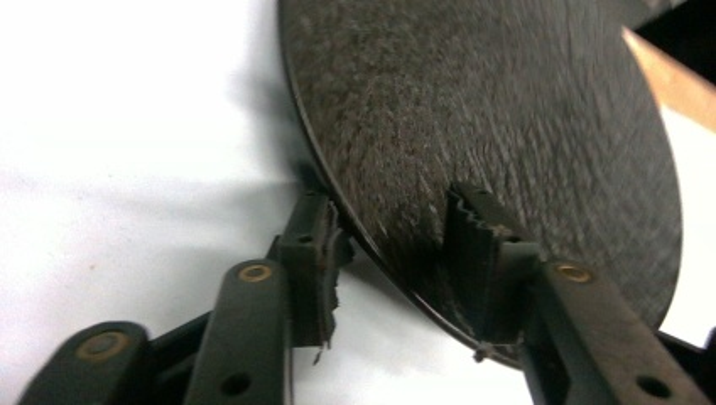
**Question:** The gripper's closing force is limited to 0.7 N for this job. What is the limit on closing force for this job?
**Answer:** The closing force is limited to 0.7 N.

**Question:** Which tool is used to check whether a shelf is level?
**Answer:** A spirit level.

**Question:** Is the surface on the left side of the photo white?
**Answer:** Yes, it's white.

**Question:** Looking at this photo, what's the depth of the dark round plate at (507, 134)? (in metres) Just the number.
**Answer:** 0.133

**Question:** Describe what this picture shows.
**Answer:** A large, dark, round, flat object with a streaky surface is tilted between the jaws of a black gripper, above a white surface.

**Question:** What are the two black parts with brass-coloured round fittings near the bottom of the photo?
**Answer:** They are the jaws of the gripper.

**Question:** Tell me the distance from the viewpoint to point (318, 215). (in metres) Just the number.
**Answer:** 0.080

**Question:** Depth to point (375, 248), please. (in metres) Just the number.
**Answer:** 0.090

